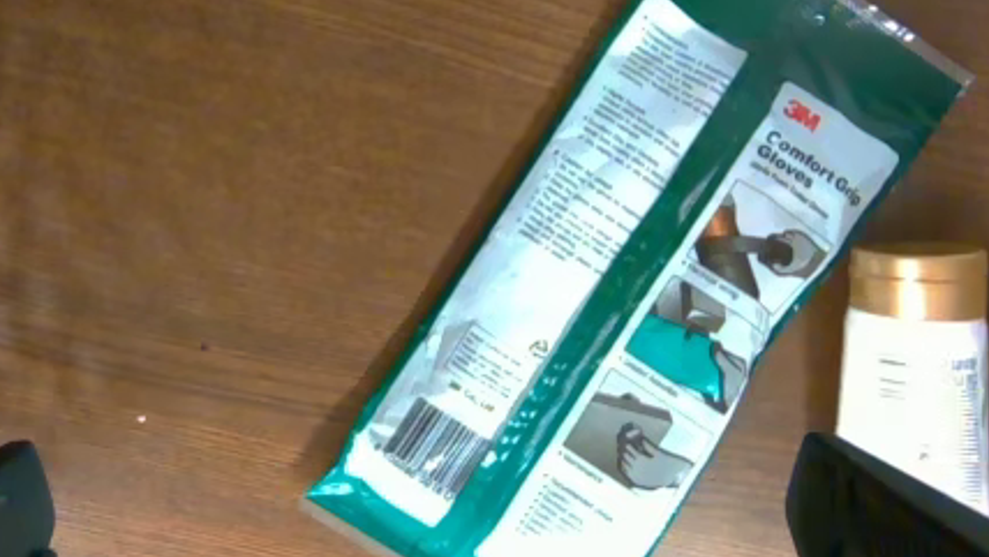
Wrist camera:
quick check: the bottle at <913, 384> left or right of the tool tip Should be right.
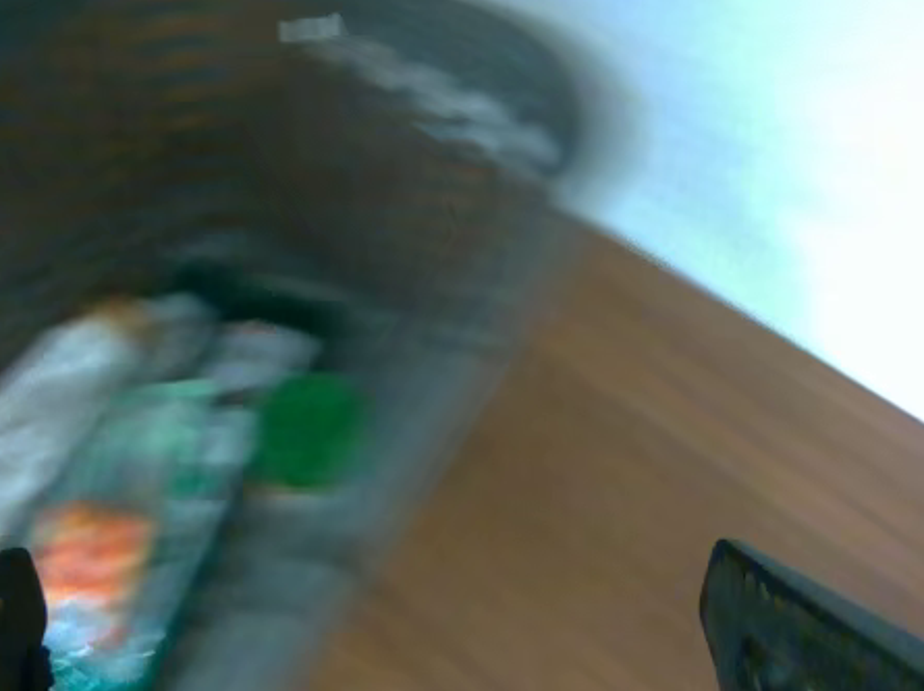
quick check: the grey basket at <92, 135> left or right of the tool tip Should be left.
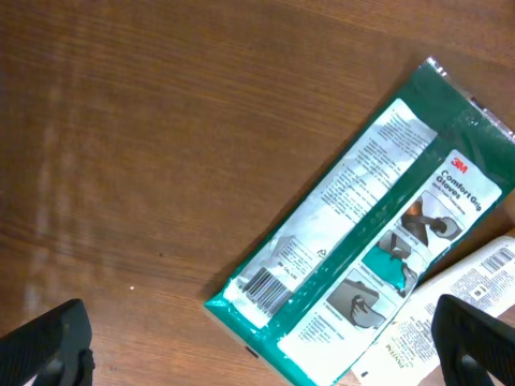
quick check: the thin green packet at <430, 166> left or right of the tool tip Should be right.
